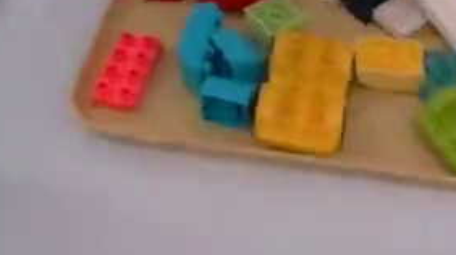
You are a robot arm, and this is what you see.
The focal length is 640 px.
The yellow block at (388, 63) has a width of 0.05 metres.
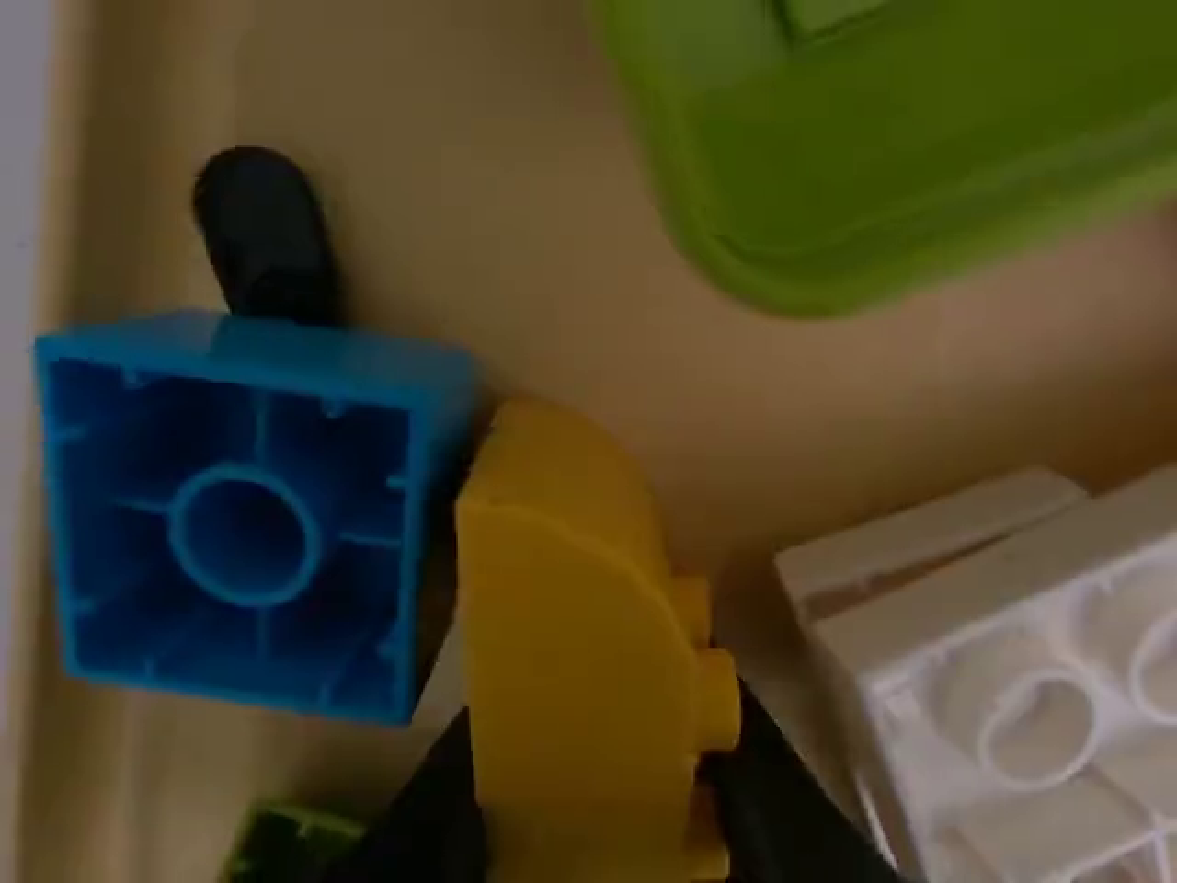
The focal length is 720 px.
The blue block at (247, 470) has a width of 0.03 metres.
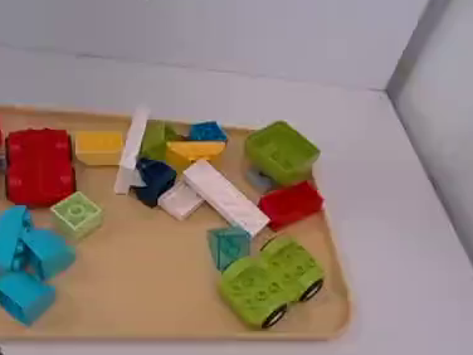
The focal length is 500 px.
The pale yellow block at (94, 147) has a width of 0.05 metres.
